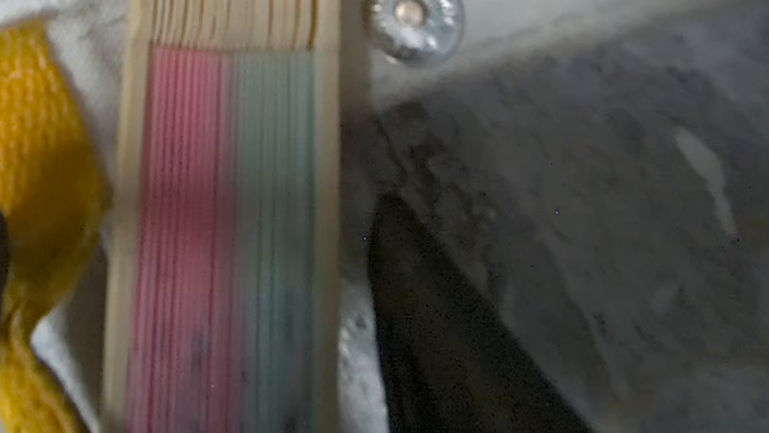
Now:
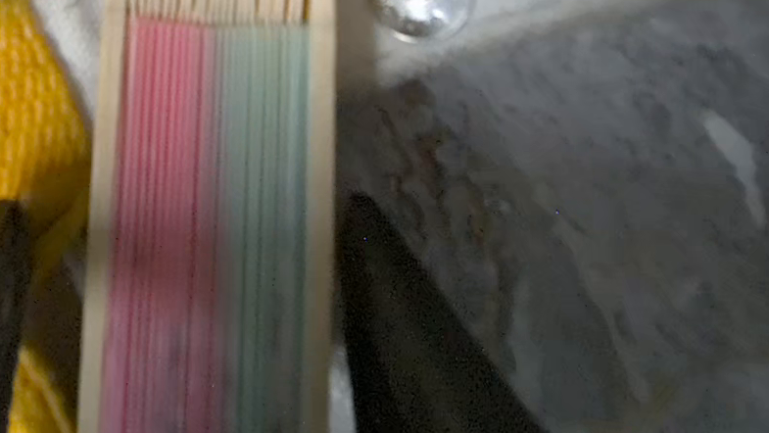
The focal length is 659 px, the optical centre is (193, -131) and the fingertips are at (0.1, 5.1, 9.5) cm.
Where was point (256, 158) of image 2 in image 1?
[269, 172]
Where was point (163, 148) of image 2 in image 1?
[184, 165]
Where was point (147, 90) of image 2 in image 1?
[169, 111]
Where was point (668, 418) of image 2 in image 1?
[648, 416]
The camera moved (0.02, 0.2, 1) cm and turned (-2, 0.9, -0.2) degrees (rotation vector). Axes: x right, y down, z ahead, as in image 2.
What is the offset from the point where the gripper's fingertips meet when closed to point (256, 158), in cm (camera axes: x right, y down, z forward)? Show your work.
Same point in image 1: (269, 172)
Lens distortion: small, but non-square pixels can throw off triangulation
Depth ≈ 7.8 cm
Right of the camera ≈ 0.7 cm
Down from the camera ≈ 3.2 cm
Offset = (right, down, depth) - fingertips = (0.7, 3.2, 7.8) - (0.1, 5.1, 9.5) = (0.6, -1.9, -1.7) cm
Would closing now pinch that exact spot? no
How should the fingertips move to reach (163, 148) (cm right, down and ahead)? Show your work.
Same point in image 1: (184, 165)
Lens distortion: small, but non-square pixels can throw off triangulation
Depth ≈ 7.9 cm
Right of the camera ≈ -0.4 cm
Down from the camera ≈ 3.1 cm
Offset = (right, down, depth) - fingertips = (-0.4, 3.1, 7.9) - (0.1, 5.1, 9.5) = (-0.5, -2.0, -1.6) cm
Would closing now pinch that exact spot? no
